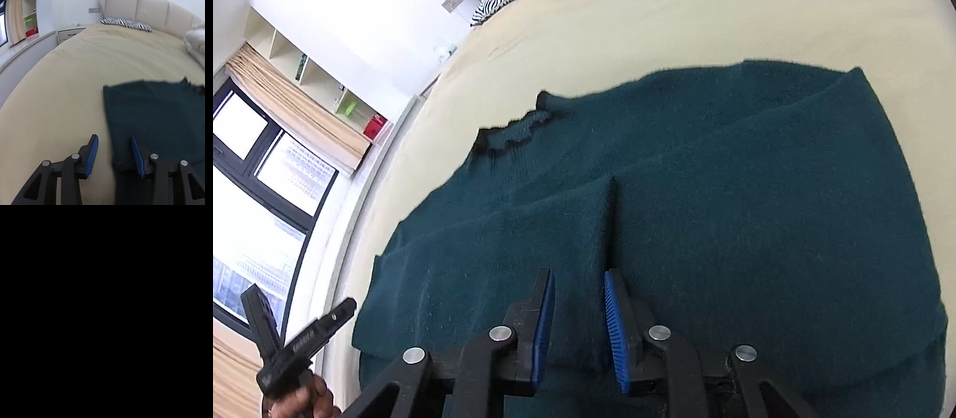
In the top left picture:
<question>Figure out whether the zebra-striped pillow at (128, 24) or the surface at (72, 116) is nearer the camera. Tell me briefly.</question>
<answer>The surface at (72, 116), by the look of it.</answer>
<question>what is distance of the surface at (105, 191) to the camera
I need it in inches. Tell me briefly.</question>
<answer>The surface at (105, 191) sits about 3.3 inches away.</answer>
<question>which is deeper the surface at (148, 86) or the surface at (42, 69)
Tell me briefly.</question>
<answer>The surface at (42, 69) is the more distant one.</answer>
